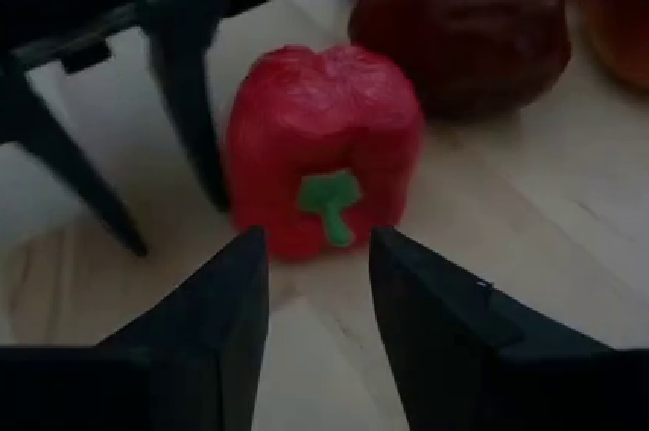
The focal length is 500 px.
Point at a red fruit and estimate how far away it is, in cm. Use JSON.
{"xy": [327, 120], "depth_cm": 13.6}
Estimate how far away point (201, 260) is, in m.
0.18
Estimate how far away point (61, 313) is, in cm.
17.2
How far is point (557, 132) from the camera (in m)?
0.20
